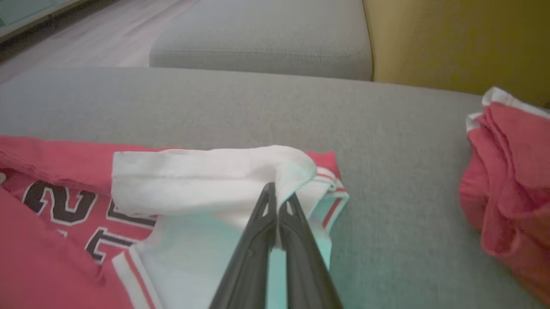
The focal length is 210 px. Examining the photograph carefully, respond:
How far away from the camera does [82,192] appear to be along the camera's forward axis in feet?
0.622

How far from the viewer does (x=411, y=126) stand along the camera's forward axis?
0.232 metres

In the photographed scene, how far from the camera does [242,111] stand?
25.5 centimetres

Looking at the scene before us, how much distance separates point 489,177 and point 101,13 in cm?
302.9

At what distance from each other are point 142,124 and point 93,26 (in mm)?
2358

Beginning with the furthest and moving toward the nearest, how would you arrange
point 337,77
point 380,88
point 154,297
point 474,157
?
point 337,77, point 380,88, point 474,157, point 154,297

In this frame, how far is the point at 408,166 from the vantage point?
0.196 m

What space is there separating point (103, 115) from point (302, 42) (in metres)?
0.399

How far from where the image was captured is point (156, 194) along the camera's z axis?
146 millimetres

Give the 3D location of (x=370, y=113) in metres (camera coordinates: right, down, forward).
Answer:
(0.112, -0.068, 0.248)

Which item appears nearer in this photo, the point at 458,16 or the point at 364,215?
the point at 364,215

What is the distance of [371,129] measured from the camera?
8.99 inches

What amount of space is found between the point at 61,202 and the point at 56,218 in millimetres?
15

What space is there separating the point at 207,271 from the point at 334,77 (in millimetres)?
456

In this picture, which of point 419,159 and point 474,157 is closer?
point 474,157

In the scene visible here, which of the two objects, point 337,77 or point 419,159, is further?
point 337,77

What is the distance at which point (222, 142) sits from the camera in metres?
0.222

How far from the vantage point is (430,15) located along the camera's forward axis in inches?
12.38

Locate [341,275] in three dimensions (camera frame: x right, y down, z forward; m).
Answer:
(0.045, 0.071, 0.144)

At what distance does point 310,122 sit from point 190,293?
194mm

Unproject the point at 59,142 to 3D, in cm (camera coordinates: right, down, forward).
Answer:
(-22.5, -3.1, 21.2)

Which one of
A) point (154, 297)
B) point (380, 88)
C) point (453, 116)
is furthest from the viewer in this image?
point (380, 88)

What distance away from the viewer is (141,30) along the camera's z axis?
1.563 m
